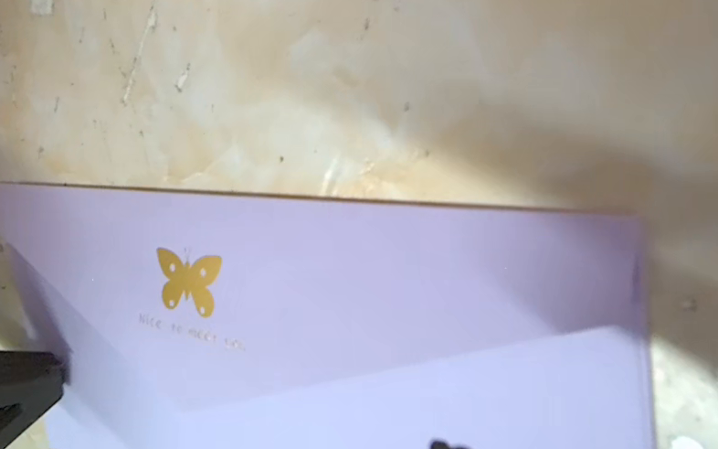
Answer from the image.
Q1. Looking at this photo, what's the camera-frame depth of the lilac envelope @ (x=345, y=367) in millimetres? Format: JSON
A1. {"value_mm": 162}

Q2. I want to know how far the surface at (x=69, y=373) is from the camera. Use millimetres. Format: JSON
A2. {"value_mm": 236}

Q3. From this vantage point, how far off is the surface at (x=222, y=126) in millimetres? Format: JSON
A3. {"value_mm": 159}

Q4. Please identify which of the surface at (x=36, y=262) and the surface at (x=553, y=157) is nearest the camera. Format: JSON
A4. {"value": "surface at (x=553, y=157)"}

